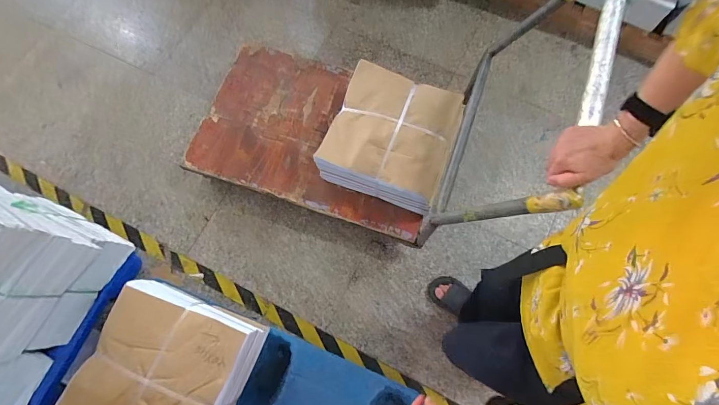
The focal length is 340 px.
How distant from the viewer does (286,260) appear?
135.7 centimetres

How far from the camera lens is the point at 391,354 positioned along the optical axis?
48.96 inches

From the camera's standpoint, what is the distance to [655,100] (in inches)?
18.98

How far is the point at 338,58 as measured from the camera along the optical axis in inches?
68.40

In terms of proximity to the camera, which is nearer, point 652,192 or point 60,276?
point 652,192

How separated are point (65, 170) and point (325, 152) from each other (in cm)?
127.8

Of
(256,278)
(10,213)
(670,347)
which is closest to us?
(670,347)

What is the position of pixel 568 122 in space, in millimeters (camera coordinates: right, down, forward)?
(978, -374, 1575)

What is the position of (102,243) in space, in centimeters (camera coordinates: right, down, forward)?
(-83.9, 13.6, 115.1)

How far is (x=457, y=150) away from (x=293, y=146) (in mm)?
689

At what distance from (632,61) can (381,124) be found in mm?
1505

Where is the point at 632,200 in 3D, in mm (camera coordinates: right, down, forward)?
(228, -1, 278)

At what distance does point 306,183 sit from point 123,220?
0.795m

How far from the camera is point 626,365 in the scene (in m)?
0.244

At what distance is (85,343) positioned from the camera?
1.257m

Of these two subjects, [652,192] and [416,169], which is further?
[416,169]

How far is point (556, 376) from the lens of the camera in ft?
1.493

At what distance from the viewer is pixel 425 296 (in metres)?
1.301

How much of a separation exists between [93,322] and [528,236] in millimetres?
1647

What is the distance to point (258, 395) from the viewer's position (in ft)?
3.630

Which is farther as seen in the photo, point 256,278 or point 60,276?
point 256,278

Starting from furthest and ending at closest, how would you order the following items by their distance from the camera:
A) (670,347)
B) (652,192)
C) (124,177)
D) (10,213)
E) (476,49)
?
(476,49), (124,177), (10,213), (652,192), (670,347)

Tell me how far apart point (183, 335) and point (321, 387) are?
0.457 meters
